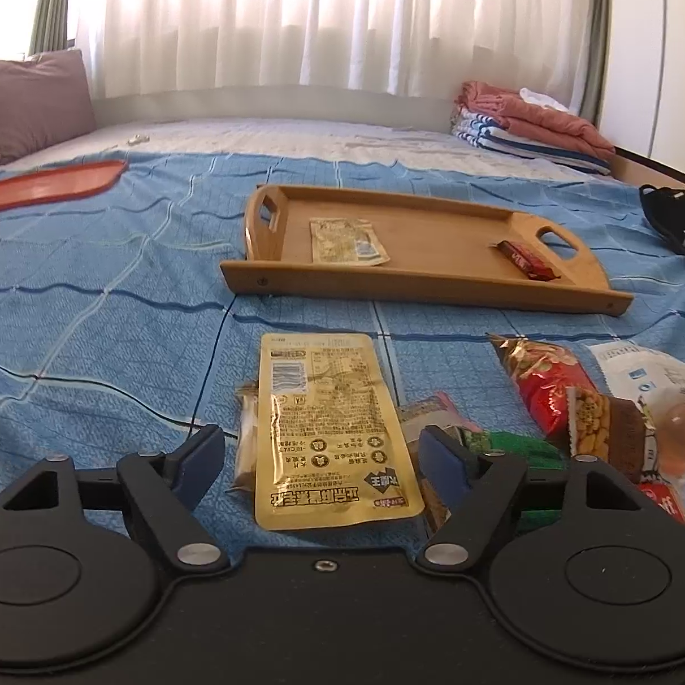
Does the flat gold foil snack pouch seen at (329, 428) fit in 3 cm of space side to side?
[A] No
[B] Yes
[A] No
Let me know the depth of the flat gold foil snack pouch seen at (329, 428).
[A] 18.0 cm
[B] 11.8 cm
[A] 18.0 cm
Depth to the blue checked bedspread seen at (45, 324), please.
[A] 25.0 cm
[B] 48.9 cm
[A] 25.0 cm
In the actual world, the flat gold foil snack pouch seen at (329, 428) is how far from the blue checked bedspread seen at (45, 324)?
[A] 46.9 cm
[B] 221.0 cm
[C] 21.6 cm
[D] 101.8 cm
[C] 21.6 cm
